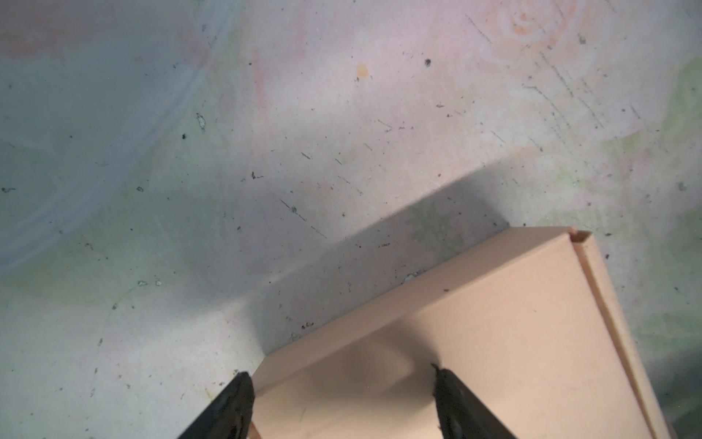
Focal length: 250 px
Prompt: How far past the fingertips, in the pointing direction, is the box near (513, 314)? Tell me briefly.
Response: Looks like 10 mm.

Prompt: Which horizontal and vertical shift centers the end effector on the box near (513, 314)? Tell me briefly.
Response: Move 66 mm right and 19 mm up.

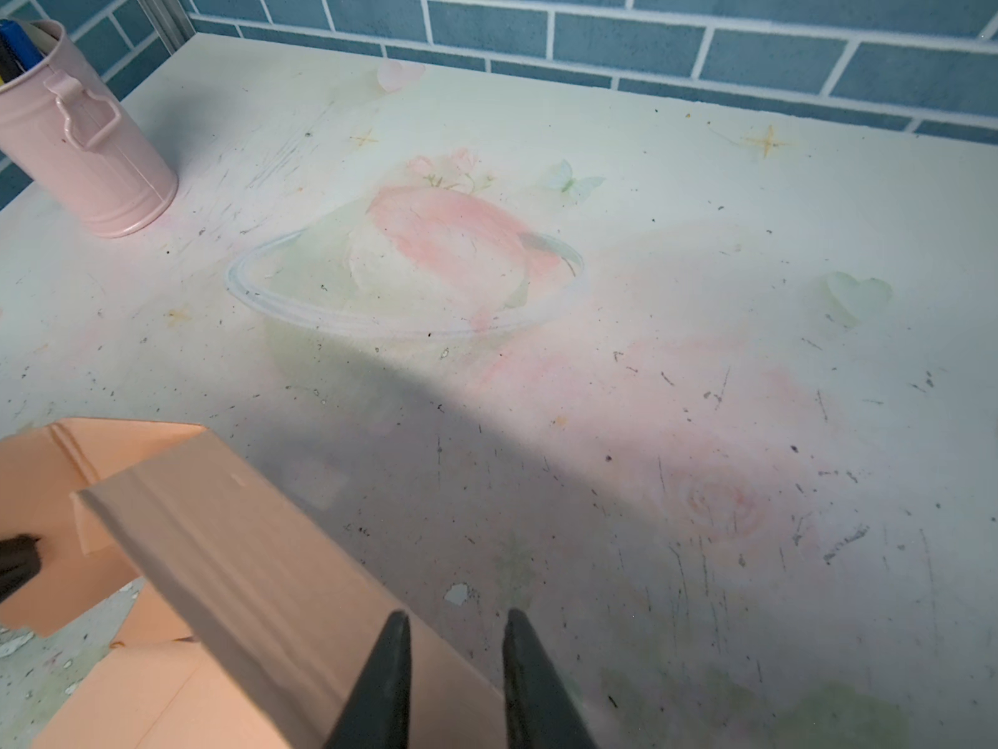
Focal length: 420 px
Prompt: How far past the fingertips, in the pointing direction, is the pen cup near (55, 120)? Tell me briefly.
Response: Looks like 295 mm.

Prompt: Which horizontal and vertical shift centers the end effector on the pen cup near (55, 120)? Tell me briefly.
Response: Move 292 mm left and 114 mm up.

